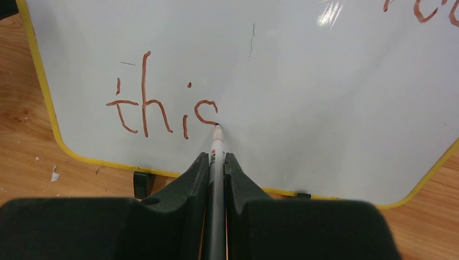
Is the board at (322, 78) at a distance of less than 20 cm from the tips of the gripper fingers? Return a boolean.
True

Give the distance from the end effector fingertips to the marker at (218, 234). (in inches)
~2.5 in

